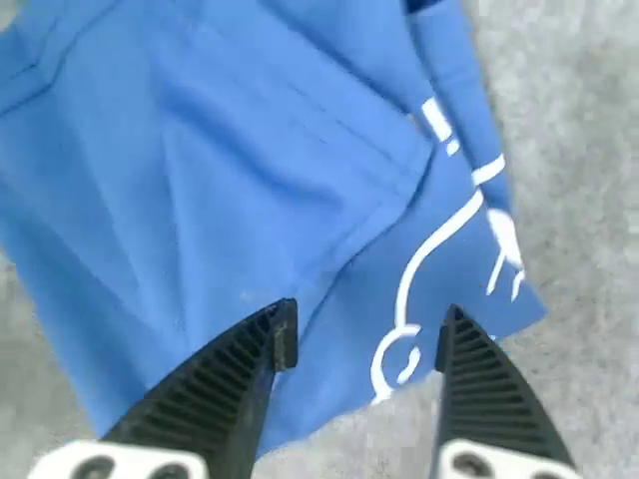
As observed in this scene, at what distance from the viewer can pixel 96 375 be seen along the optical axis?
0.611ft

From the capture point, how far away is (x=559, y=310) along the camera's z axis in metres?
0.182

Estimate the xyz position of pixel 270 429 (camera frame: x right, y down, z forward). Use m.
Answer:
(-0.026, 0.082, 0.196)

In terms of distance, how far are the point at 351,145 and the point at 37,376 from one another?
159mm

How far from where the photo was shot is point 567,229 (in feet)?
0.558

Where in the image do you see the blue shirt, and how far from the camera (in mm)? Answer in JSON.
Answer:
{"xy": [251, 170], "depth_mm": 159}

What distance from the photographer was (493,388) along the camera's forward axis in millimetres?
93

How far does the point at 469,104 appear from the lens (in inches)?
6.01

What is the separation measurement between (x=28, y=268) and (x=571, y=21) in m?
0.209

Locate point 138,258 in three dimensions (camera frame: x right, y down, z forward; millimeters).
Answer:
(-71, 7, 169)

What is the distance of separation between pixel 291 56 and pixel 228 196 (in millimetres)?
52

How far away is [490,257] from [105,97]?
0.147 metres

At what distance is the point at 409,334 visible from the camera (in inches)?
7.19

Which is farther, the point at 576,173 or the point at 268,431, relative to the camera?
the point at 268,431

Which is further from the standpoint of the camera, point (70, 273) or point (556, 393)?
point (556, 393)

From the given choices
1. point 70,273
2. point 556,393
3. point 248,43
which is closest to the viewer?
point 248,43

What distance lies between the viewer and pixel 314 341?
7.21 inches

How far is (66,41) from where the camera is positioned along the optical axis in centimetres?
14.3
